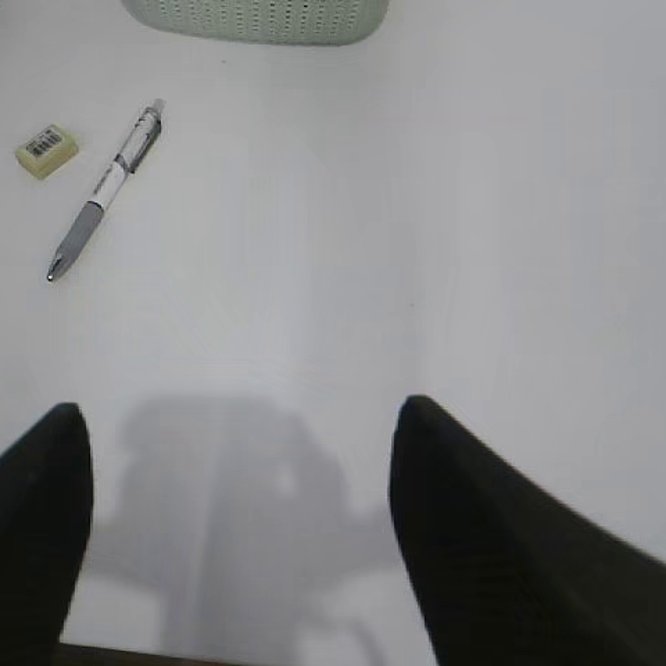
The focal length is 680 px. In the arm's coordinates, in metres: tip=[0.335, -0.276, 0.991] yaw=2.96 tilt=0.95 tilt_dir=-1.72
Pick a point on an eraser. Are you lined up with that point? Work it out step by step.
Eraser: at (43, 151)
Going straight down, the gripper lands at: (254, 603)
Gap right in the image ≈ -0.124 m
Gap up in the image ≈ 0.252 m
Image right, in the arm's axes = (cos(yaw), sin(yaw)) = (cos(2.96), sin(2.96)) = (-0.984, 0.181)
Image up, in the arm's axes = (-sin(yaw), cos(yaw)) = (-0.181, -0.984)
Move = gap right * image right + gap up * image up = -0.124 * (-0.984, 0.181) + 0.252 * (-0.181, -0.984) = (0.076, -0.270) m
Target = tip + move = (0.335, -0.276) + (0.076, -0.270) = (0.411, -0.546) m
Distance to move = sqrt(0.076^2 + (-0.270)^2) = 0.280 m
Lined up (within 0.02 m)? 0.280 >= 0.02, so no
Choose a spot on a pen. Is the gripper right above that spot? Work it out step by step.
Pen: at (107, 188)
Going straight down, the gripper lands at: (254, 603)
Gap right in the image ≈ -0.083 m
Gap up in the image ≈ 0.227 m
Image right, in the arm's axes = (cos(yaw), sin(yaw)) = (cos(2.96), sin(2.96)) = (-0.984, 0.181)
Image up, in the arm's axes = (-sin(yaw), cos(yaw)) = (-0.181, -0.984)
Move = gap right * image right + gap up * image up = -0.083 * (-0.984, 0.181) + 0.227 * (-0.181, -0.984) = (0.041, -0.238) m
Target = tip + move = (0.335, -0.276) + (0.041, -0.238) = (0.376, -0.514) m
Distance to move = sqrt(0.041^2 + (-0.238)^2) = 0.242 m
Lined up (within 0.02 m)? 0.242 >= 0.02, so no
